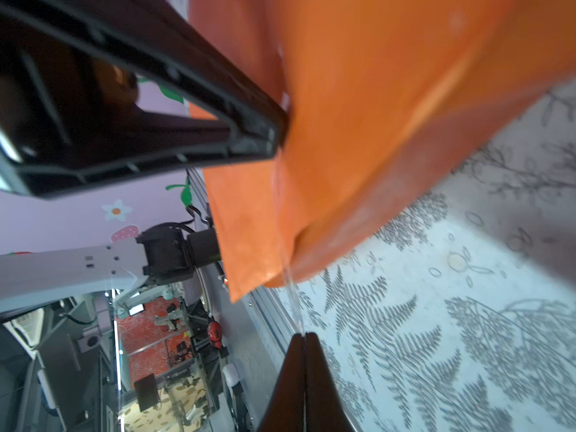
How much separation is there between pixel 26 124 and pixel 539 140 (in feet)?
0.53

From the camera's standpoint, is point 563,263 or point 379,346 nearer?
point 563,263

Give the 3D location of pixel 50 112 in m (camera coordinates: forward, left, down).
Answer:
(0.072, 0.066, -0.027)

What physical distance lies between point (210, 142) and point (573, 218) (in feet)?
0.41

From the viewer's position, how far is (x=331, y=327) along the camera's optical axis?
22.9 cm

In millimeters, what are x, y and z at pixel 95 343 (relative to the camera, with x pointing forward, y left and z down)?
(739, 547, 339)

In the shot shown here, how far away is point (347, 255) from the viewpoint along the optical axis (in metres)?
0.18

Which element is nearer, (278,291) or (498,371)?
(498,371)

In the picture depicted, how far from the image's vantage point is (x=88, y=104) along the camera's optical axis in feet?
0.26

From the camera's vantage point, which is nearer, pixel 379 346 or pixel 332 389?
pixel 332 389

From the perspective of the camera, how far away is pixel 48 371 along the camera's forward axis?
551 millimetres

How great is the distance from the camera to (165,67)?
63mm

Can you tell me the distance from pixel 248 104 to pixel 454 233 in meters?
0.11

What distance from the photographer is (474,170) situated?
0.321 feet

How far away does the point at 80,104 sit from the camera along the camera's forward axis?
0.08 m

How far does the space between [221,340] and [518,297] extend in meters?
0.89

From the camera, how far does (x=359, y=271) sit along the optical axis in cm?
17.6
